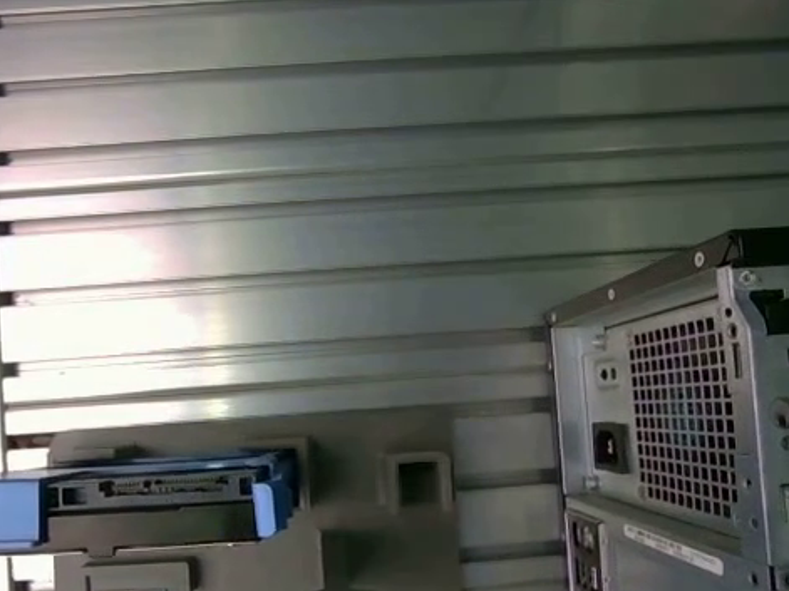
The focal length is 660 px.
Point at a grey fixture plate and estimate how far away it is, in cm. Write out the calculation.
Pixel: (377, 544)
Edges: (56, 583), (457, 556)
Apparent size = √((457 - 56)² + (583 - 556)²) = 402 px
Actual size ≈ 21.6 cm
Depth = focal length · actual size / apparent size = 660 · 21.6 / 402 = 35.5 cm
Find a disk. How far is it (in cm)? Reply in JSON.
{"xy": [101, 501], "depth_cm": 20.9}
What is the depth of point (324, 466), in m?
0.36
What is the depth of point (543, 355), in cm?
37.2
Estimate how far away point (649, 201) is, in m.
0.38
